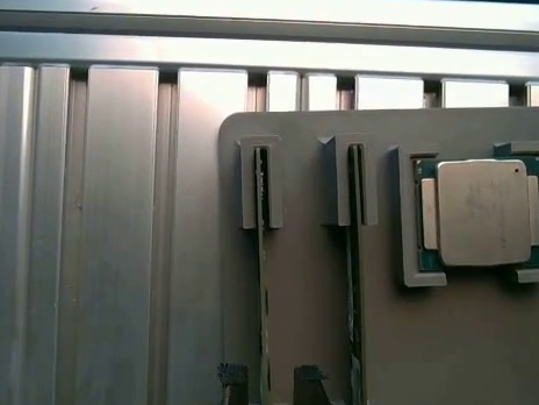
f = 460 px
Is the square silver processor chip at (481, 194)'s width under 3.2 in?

Yes

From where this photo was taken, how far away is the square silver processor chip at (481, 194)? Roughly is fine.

Approximately 7 in

